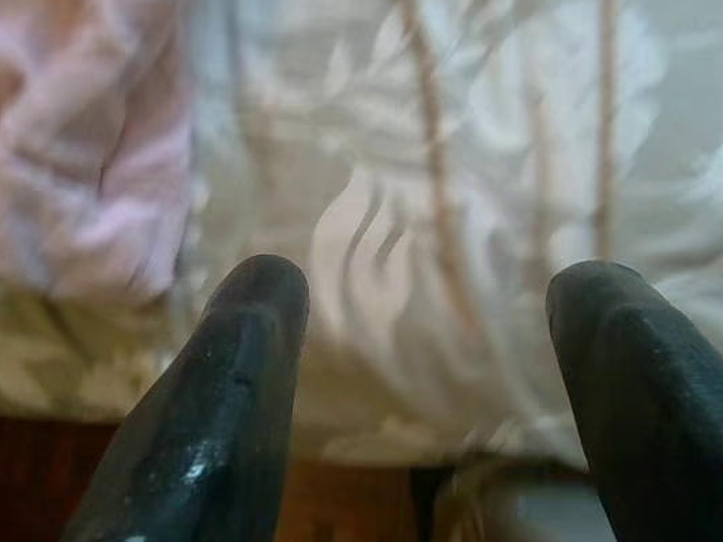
From this vantage point, how far off is the pink quilt at column 46, row 93?
Roughly 215mm.
Could you estimate how far point column 435, row 174 is from the camera?
The camera is 257mm from point column 435, row 174.
Point column 584, row 76 vs point column 696, row 356: is the first one farther from the camera?
Yes
How far away does point column 264, row 74 sit from the point where this was shot?
268mm or so.
Estimate the depth separation of point column 454, row 177 relative to point column 78, row 76.
Close to 42mm.
